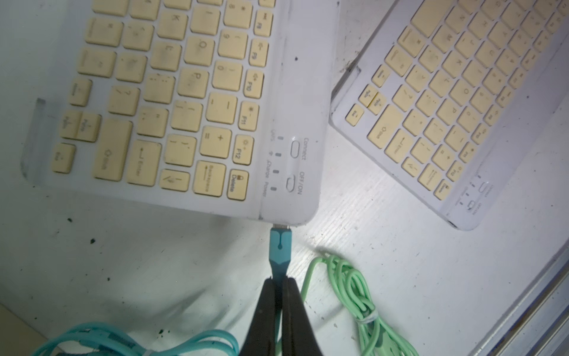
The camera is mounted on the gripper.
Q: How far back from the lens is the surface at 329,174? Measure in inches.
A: 5.9 in
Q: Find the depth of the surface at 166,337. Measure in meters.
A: 0.145 m
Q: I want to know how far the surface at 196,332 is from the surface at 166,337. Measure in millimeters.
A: 22 mm
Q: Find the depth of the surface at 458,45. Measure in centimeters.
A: 14.7 cm
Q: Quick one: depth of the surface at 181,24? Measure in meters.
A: 0.123 m
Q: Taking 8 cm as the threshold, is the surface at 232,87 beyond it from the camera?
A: Yes
